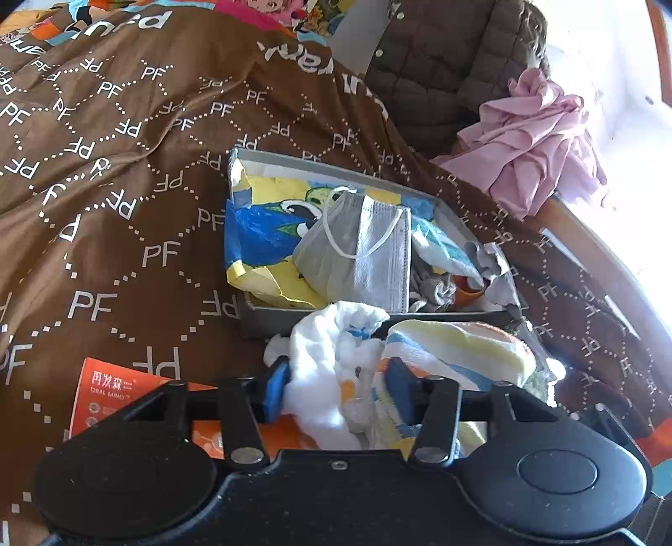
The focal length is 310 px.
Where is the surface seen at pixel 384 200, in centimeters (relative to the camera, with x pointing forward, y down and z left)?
(45.8, -13.4, -6.8)

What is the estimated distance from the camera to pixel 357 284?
23.0 centimetres

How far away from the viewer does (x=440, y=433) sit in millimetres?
67

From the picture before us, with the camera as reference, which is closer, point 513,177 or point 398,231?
point 398,231

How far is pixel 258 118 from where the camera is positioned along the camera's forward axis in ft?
1.35

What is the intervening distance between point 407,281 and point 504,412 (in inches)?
6.71

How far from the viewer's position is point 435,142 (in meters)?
0.68

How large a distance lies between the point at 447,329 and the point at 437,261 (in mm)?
97

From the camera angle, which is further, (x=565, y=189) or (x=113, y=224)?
(x=565, y=189)

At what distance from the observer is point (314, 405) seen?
0.455 feet

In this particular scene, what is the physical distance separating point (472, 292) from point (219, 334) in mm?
252

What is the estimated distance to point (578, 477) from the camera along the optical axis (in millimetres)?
42

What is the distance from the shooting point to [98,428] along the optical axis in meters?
0.06

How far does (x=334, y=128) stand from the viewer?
18.73 inches

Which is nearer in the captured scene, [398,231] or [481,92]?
[398,231]

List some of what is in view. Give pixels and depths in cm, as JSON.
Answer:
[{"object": "striped towel", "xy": [454, 349], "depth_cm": 18.8}, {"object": "grey face mask", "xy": [370, 248], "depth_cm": 23.4}, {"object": "shallow grey box", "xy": [335, 171], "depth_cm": 41.5}, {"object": "quilted dark jacket", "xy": [441, 63], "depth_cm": 61.5}, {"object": "pink garment", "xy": [534, 156], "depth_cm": 47.7}]

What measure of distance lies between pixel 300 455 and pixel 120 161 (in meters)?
0.32

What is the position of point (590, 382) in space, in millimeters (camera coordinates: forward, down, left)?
(297, 120, -325)
